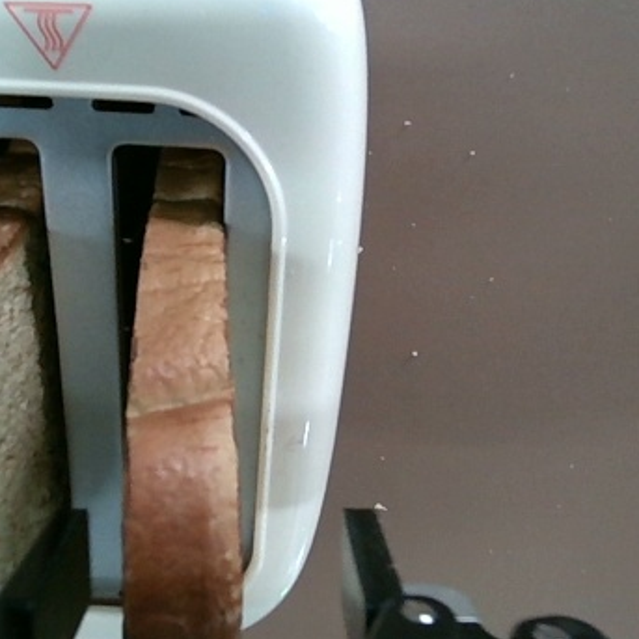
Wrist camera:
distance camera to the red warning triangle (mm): 142
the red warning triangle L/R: left
